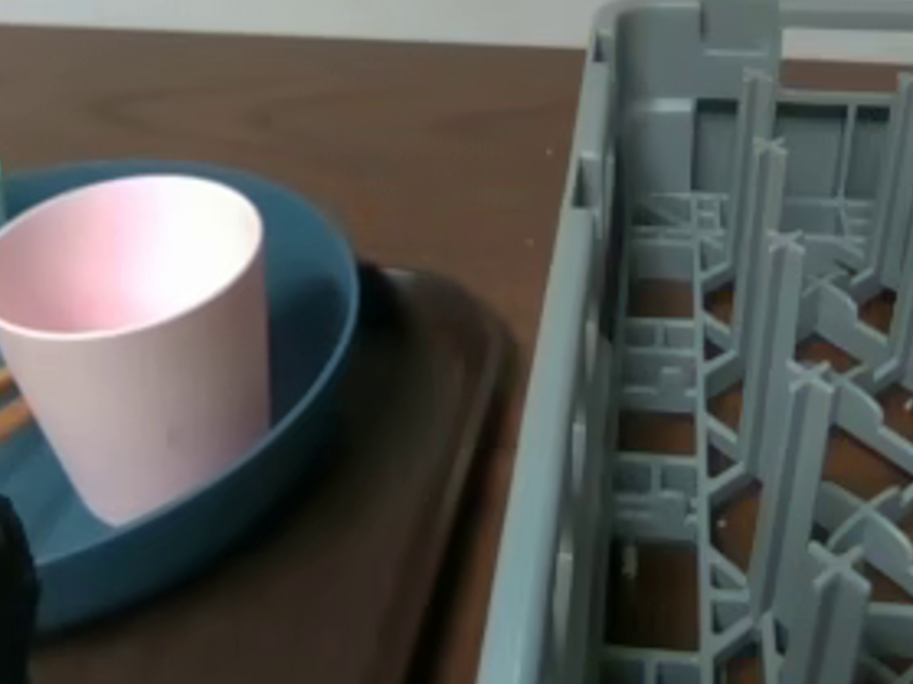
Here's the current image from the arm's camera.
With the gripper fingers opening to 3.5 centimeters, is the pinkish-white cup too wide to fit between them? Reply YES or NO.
YES
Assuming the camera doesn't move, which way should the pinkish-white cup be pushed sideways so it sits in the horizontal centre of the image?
right
